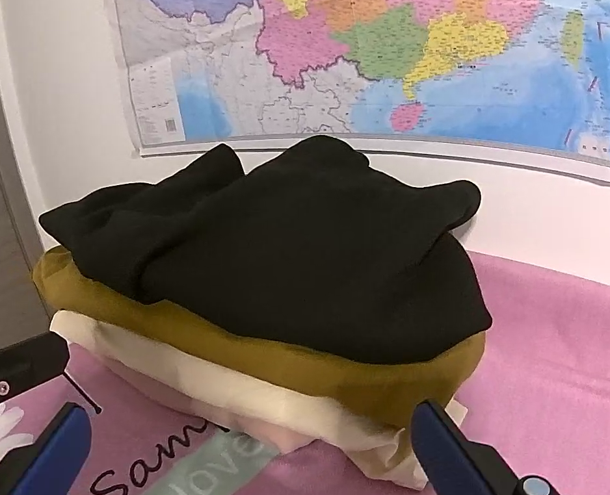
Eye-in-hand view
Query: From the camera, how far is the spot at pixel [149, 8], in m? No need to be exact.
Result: 0.52 m
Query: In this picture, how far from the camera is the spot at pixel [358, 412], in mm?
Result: 209 mm
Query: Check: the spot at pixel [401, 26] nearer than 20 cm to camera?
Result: no
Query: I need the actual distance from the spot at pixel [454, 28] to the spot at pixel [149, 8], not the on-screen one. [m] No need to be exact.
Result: 0.46 m
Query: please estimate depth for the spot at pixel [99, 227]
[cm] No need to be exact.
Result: 34 cm
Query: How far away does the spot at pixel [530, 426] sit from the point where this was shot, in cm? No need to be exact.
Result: 23 cm
